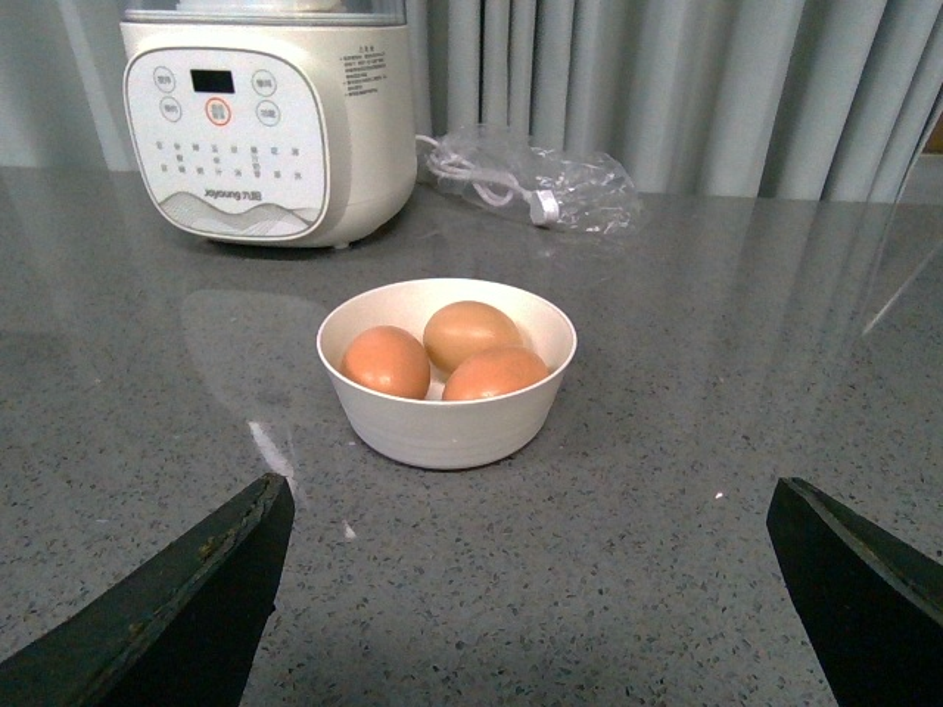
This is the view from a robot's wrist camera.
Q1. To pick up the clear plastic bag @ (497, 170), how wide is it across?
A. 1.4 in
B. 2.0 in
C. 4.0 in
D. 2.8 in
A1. D

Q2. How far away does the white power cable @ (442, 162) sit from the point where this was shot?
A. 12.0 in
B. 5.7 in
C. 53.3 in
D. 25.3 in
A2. D

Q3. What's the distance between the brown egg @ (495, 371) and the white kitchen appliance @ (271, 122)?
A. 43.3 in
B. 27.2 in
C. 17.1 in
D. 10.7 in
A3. D

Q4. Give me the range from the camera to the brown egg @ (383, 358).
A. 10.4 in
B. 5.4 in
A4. A

